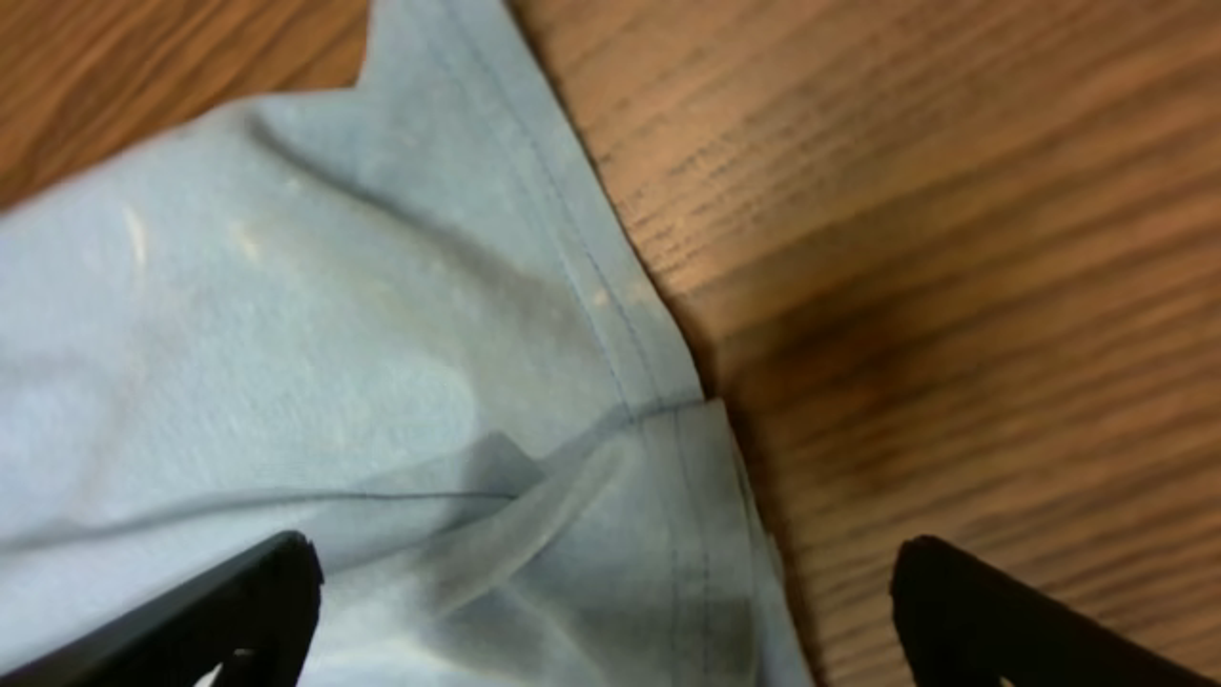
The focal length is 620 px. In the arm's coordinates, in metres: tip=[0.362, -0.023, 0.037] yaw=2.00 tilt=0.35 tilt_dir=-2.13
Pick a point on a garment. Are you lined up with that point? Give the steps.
Garment: at (340, 342)
Where the gripper would land: (645, 470)
Error right in the picture: about -0.076 m
Error up in the picture: about 0.027 m
Picture right, in the arm's axes = (cos(yaw), sin(yaw)) = (cos(2.00), sin(2.00)) = (-0.416, 0.909)
Picture up, in the arm's axes = (-sin(yaw), cos(yaw)) = (-0.909, -0.416)
Move = error right * picture right + error up * picture up = -0.076 * (-0.416, 0.909) + 0.027 * (-0.909, -0.416) = (0.007, -0.080) m
New position = tip + move = (0.362, -0.023) + (0.007, -0.080) = (0.369, -0.103) m
Distance to move = sqrt(0.007^2 + (-0.080)^2) = 0.080 m
Lined up (within 0.02 m)? 0.080 >= 0.02, so no
